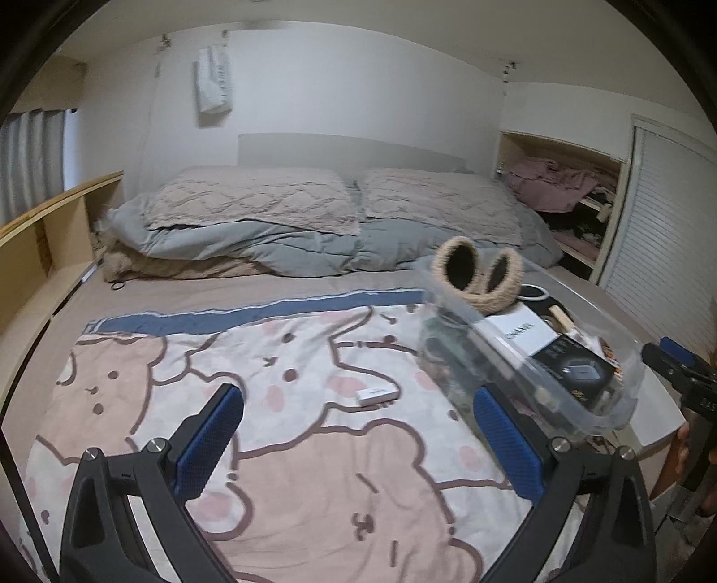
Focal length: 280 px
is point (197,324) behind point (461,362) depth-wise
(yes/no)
Yes.
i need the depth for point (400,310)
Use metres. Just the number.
0.597
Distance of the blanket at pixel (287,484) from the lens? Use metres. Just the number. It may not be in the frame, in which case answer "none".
0.285
